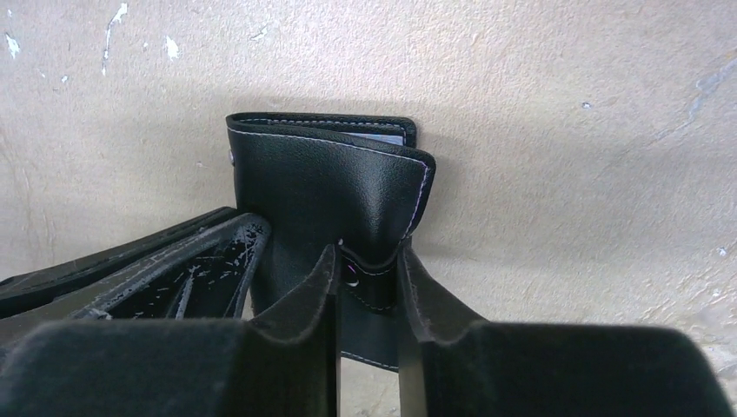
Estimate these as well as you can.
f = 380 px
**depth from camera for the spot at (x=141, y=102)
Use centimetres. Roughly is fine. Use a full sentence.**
From the viewpoint of this photo, the spot at (x=141, y=102) is 15 cm away.

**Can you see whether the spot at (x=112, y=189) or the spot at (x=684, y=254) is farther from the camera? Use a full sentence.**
Depth comparison of the spot at (x=112, y=189) and the spot at (x=684, y=254): the farther is the spot at (x=112, y=189).

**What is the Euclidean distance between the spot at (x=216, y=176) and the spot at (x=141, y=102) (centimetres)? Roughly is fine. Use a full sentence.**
From the spot at (x=216, y=176) to the spot at (x=141, y=102) it is 4 cm.

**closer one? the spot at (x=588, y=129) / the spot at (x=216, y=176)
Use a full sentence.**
Of the spot at (x=588, y=129) and the spot at (x=216, y=176), the shallower in depth is the spot at (x=588, y=129).

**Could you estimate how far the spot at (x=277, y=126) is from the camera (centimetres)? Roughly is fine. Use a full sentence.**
Along the camera's viewing axis, the spot at (x=277, y=126) is 14 cm out.

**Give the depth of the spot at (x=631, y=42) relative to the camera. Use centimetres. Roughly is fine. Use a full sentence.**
The spot at (x=631, y=42) is at a depth of 12 cm.

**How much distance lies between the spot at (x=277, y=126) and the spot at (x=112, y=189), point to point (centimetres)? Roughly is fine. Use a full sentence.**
The segment joining the spot at (x=277, y=126) and the spot at (x=112, y=189) has a length of 10 cm.

